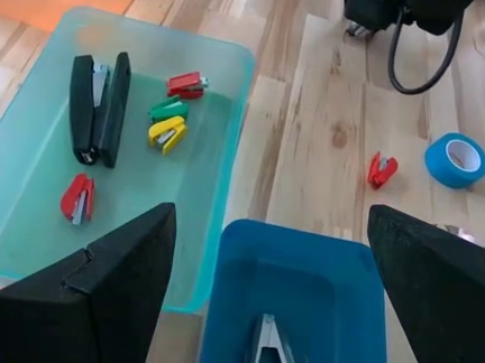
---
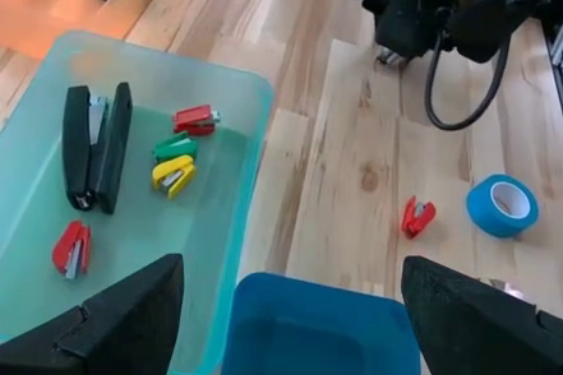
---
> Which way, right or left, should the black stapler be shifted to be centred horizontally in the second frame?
Right
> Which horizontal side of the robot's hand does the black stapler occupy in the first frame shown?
Left
